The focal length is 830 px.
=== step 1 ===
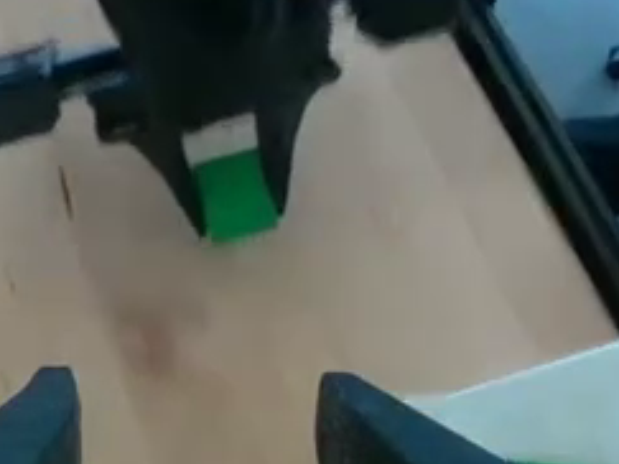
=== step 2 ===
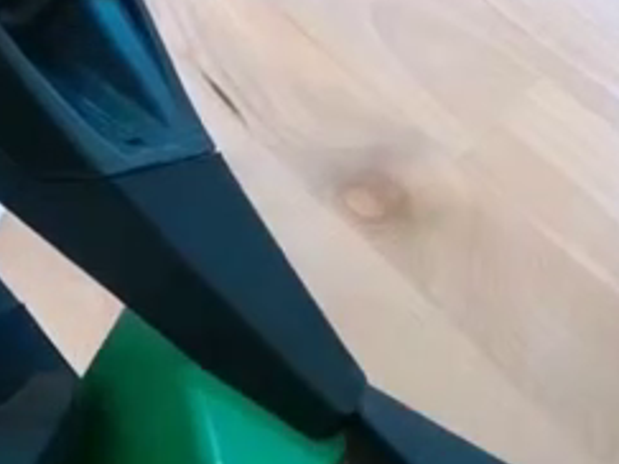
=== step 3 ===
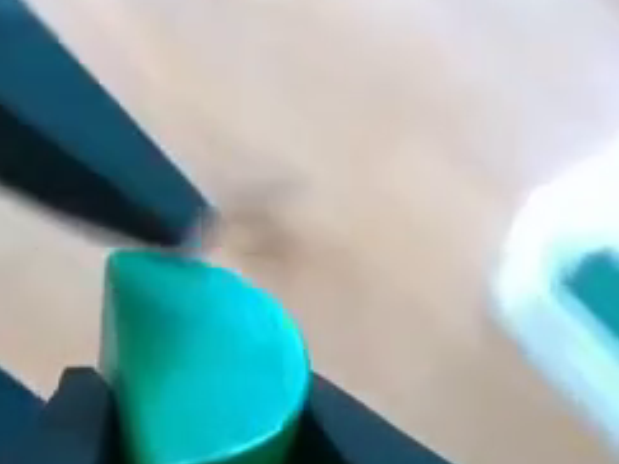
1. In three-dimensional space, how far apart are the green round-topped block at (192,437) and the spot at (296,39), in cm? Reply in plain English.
Approximately 30.2 cm.
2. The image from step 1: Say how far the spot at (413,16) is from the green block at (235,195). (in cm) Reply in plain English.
Roughly 10.3 cm in a straight line.
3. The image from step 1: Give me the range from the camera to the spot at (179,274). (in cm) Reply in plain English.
I'd estimate 37.5 cm.
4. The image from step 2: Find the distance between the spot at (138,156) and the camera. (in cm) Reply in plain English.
Its depth is about 9.5 cm.
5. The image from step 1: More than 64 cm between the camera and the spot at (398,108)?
No
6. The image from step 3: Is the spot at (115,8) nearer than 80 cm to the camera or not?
Yes
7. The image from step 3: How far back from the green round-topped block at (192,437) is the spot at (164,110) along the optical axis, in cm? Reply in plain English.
The spot at (164,110) is 27.3 cm farther back.
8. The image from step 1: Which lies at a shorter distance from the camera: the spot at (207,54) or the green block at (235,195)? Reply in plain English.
The closer one is the spot at (207,54).
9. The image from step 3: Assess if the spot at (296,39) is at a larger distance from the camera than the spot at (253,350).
Yes
